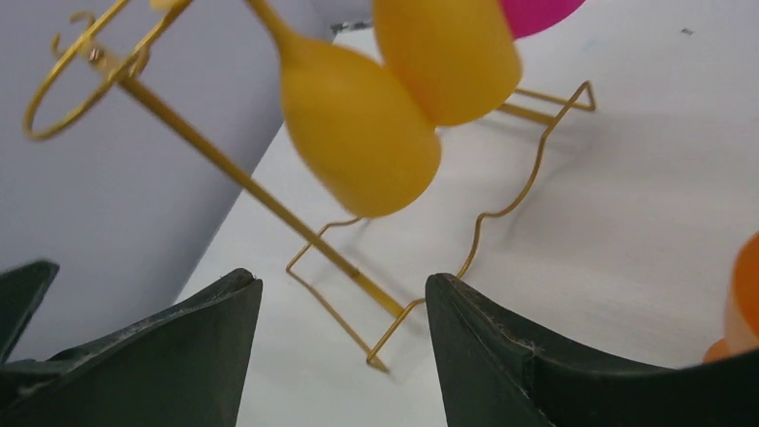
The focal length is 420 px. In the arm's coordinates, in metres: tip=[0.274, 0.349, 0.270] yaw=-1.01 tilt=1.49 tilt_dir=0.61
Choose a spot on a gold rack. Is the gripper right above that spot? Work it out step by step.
Gold rack: at (119, 70)
Spot straight below the gripper: (513, 411)
Gap right in the image ≈ -0.093 m
Gap up in the image ≈ 0.115 m
Image right, in the arm's axes = (cos(yaw), sin(yaw)) = (cos(-1.01), sin(-1.01)) = (0.532, -0.847)
Image up, in the arm's axes = (-sin(yaw), cos(yaw)) = (0.847, 0.532)
Move = gap right * image right + gap up * image up = -0.093 * (0.532, -0.847) + 0.115 * (0.847, 0.532) = (0.048, 0.140) m
Goal = tip + move = (0.274, 0.349) + (0.048, 0.140) = (0.322, 0.489) m
Distance to move = sqrt(0.048^2 + 0.140^2) = 0.148 m
Lined up (within 0.02 m)? 0.148 >= 0.02, so no
